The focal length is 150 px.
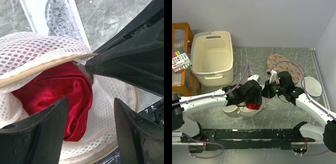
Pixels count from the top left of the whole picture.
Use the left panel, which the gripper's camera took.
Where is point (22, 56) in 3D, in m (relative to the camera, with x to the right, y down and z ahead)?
(-0.054, -0.023, 0.141)

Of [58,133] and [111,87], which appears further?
[111,87]

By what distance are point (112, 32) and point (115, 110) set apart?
192 mm

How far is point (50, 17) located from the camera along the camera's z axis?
246 mm

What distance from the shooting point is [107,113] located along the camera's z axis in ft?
0.596

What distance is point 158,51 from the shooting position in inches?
3.56

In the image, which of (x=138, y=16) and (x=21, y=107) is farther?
(x=21, y=107)

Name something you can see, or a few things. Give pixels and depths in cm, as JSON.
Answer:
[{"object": "red bra", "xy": [55, 92], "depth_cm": 19.0}]

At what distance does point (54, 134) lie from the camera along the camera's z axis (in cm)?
10.3

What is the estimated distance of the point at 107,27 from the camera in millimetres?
275

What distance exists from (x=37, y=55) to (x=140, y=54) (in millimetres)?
91

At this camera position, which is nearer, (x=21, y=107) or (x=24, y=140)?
(x=24, y=140)

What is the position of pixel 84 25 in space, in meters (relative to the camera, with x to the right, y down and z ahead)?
(0.006, -0.100, 0.264)

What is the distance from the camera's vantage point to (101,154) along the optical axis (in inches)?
6.72

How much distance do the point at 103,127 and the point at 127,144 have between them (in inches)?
3.91

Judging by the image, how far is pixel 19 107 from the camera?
17.9 cm

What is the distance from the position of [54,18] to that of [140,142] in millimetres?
239

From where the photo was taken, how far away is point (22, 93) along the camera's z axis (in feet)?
0.624
